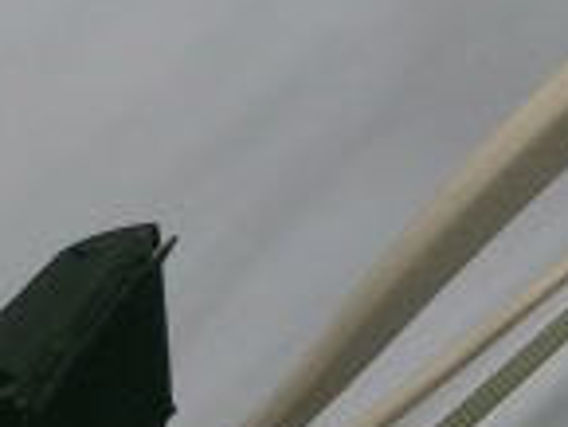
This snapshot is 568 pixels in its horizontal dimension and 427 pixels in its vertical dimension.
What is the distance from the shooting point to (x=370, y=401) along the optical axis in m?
0.228

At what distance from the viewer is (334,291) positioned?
0.251m

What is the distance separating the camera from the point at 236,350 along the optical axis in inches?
9.46

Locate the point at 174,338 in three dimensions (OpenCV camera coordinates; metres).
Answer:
(-0.030, 0.036, 0.243)

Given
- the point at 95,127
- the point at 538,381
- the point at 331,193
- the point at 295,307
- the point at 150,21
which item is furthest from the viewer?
the point at 150,21

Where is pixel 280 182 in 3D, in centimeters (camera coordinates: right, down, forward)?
(-0.1, -1.0, 28.0)

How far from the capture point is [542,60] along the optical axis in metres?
0.312

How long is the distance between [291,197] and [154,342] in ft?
0.603

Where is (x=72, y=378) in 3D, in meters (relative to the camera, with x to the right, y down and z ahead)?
(-0.018, 0.014, 0.075)

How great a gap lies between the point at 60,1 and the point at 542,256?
21.4cm

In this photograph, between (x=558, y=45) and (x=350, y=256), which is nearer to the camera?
(x=350, y=256)

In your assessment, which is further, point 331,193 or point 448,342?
point 331,193

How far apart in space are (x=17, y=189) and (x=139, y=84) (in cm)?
6.0

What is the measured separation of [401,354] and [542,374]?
3.9 cm

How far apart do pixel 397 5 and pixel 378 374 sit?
16.4cm

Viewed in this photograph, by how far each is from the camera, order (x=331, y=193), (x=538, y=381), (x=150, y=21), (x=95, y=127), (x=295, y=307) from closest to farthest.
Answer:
1. (x=538, y=381)
2. (x=295, y=307)
3. (x=331, y=193)
4. (x=95, y=127)
5. (x=150, y=21)

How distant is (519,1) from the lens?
13.19 inches

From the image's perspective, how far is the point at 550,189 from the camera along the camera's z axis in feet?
0.891

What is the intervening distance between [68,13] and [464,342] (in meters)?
0.205

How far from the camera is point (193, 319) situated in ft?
0.812

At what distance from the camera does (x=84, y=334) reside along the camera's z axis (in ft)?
0.258

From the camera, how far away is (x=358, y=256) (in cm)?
25.9
